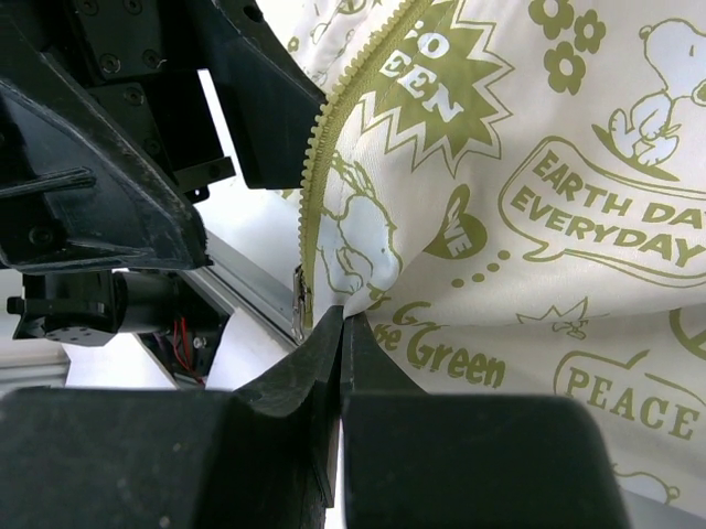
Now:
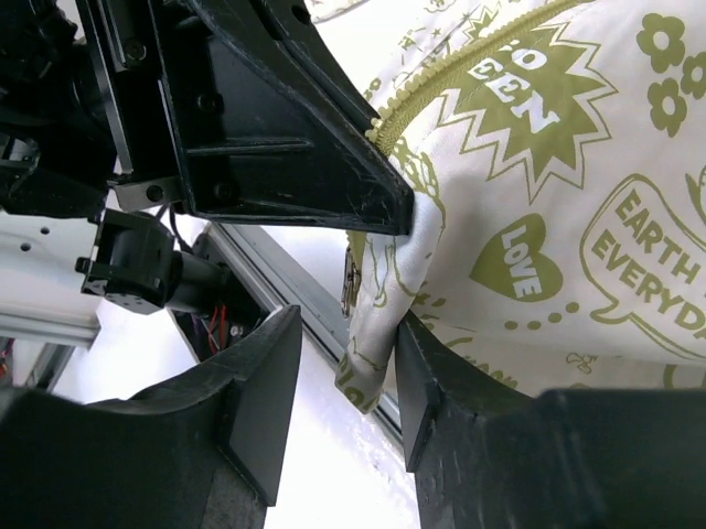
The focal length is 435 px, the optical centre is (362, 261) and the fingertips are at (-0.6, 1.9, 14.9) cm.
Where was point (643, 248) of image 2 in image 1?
[565, 197]
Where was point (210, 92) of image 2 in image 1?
[2, 123]
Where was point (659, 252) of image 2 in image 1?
[582, 198]
